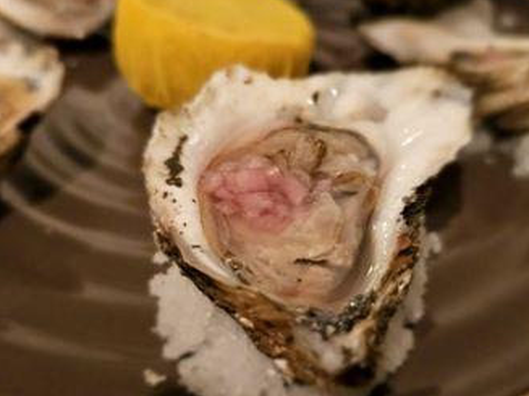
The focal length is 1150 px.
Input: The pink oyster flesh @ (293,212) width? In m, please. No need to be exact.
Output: 0.03
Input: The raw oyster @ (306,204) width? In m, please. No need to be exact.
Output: 0.06
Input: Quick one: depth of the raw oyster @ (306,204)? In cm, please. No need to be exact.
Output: 23
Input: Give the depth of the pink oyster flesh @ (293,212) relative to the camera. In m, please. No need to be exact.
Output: 0.23
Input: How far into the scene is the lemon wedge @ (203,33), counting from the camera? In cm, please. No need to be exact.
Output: 27
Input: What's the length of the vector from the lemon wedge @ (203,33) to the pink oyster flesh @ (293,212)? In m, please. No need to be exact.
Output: 0.06
